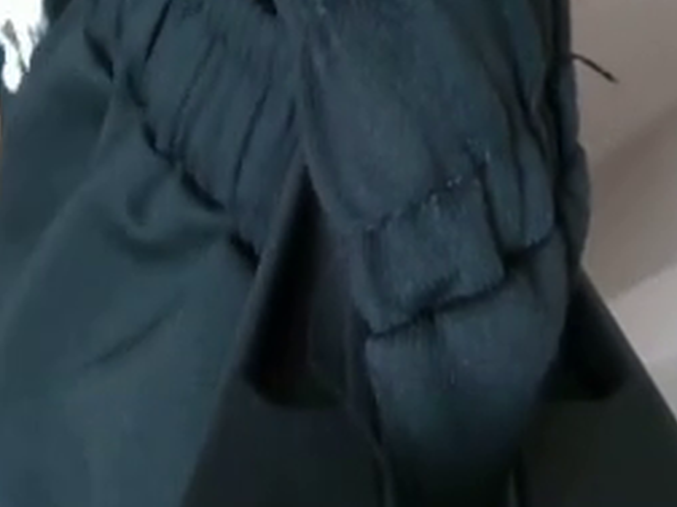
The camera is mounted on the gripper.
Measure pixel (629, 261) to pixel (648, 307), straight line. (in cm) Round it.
Just about 5 cm.
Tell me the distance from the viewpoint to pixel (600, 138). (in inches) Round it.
Close to 32 in.
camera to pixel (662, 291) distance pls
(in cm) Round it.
Looks like 85 cm.
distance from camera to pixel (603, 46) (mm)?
Its depth is about 717 mm.
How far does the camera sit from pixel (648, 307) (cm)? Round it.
About 88 cm.
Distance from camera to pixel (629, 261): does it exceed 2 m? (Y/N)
N.
